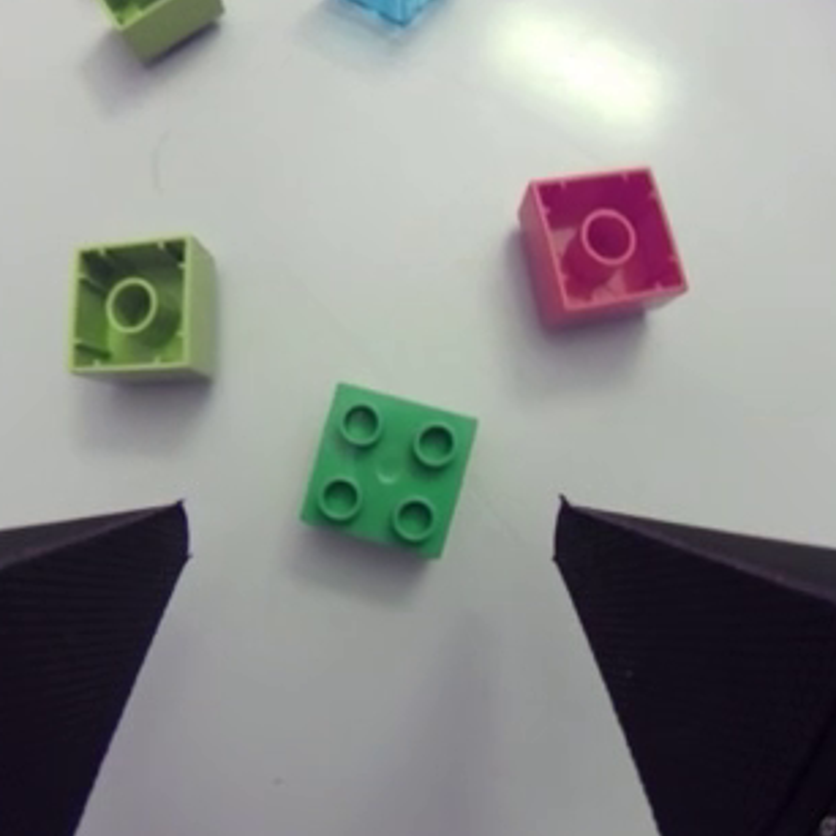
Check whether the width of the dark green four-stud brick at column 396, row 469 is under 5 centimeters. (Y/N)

Y

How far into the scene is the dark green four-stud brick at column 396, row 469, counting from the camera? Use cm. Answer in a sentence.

The estimated depth of the dark green four-stud brick at column 396, row 469 from the camera is 12.9 centimeters.

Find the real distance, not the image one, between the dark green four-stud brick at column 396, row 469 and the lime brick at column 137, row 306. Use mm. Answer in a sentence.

Taking depth into account, the dark green four-stud brick at column 396, row 469 and the lime brick at column 137, row 306 are 74 millimeters apart.

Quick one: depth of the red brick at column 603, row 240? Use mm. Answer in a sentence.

Measured from the camera, the red brick at column 603, row 240 is 137 millimeters away.

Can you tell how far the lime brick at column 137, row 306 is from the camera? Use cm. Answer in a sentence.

The lime brick at column 137, row 306 lies at roughly 14.4 centimeters from the camera.

